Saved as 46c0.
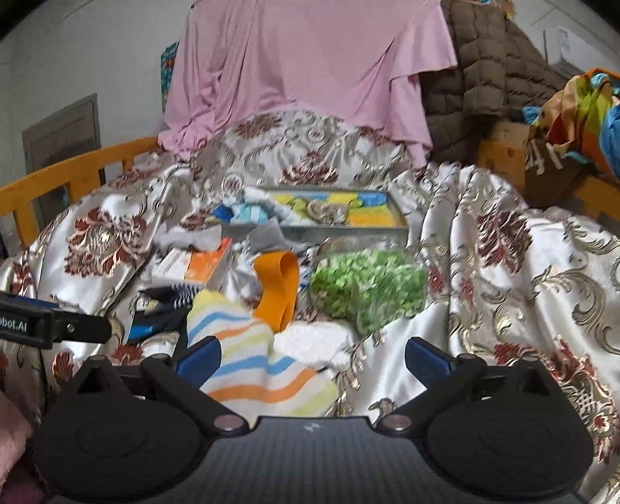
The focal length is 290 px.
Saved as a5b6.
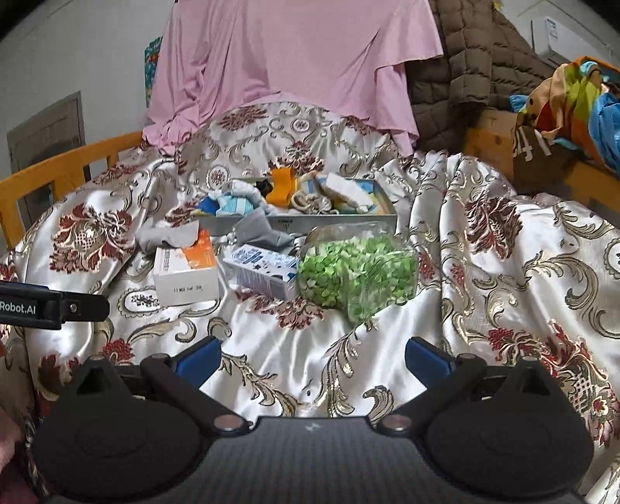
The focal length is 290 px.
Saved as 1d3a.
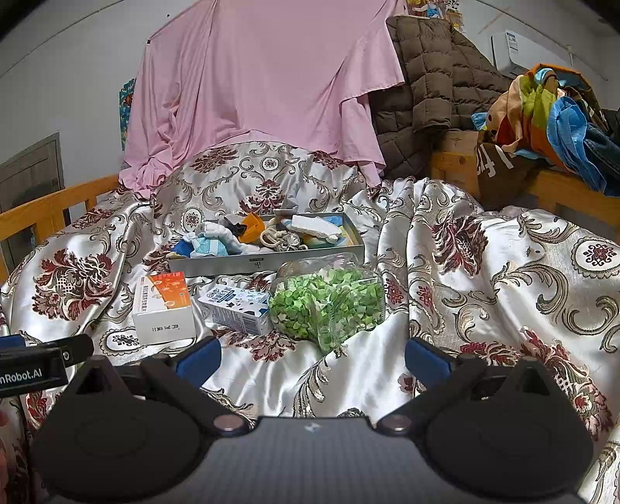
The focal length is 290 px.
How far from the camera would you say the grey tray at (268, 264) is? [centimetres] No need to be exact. 49 centimetres
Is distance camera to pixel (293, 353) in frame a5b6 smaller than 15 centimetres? No
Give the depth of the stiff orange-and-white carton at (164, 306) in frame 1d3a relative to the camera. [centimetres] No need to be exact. 31 centimetres
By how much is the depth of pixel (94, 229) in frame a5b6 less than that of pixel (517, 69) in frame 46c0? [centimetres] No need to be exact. 25 centimetres
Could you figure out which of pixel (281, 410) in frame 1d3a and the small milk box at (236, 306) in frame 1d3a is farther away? The small milk box at (236, 306) in frame 1d3a
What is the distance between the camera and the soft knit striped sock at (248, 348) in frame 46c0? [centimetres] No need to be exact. 22 centimetres
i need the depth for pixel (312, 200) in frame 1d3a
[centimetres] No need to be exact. 79 centimetres
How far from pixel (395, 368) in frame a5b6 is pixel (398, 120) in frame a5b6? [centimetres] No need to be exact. 83 centimetres
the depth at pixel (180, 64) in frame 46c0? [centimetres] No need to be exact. 100 centimetres
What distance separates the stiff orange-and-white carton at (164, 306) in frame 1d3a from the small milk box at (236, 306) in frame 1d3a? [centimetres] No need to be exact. 10 centimetres
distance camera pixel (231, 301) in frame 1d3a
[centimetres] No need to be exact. 38 centimetres
